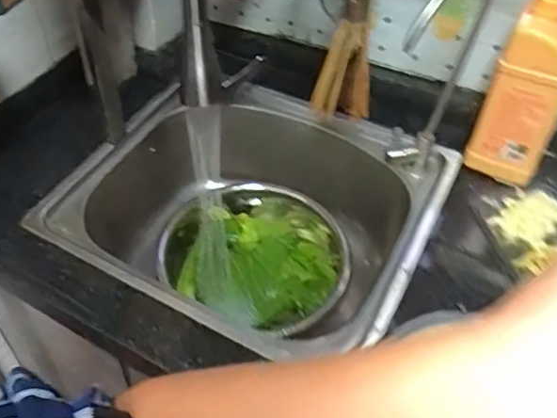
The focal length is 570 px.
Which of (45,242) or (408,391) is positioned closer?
(408,391)

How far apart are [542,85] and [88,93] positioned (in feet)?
2.13

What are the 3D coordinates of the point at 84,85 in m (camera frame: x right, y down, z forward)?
(-0.317, -0.202, 0.885)

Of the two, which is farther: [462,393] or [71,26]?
[71,26]

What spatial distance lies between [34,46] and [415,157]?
58.2 centimetres

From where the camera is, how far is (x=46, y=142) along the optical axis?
861 millimetres

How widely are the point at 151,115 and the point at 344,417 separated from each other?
27.02 inches

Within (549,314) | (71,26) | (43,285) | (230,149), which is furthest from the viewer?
(230,149)

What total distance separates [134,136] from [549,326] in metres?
0.70

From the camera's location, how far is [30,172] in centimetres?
82.5

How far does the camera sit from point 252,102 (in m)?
0.90

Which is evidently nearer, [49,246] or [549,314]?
[549,314]

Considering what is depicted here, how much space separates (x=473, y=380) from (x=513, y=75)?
1.756 feet

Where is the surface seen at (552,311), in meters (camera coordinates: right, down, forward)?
(0.107, 0.039, 0.240)

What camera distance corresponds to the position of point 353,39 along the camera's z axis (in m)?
0.62

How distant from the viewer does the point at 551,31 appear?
26.11 inches

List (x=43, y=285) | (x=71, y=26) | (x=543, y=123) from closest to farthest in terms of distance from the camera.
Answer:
(x=43, y=285) < (x=543, y=123) < (x=71, y=26)

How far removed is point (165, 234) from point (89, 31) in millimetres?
330

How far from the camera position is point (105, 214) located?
817mm

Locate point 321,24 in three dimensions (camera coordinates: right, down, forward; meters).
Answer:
(0.065, -0.287, 0.879)

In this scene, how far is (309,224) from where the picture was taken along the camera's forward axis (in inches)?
35.84

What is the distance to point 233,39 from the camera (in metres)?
0.89

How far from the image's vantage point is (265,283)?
78.1 cm
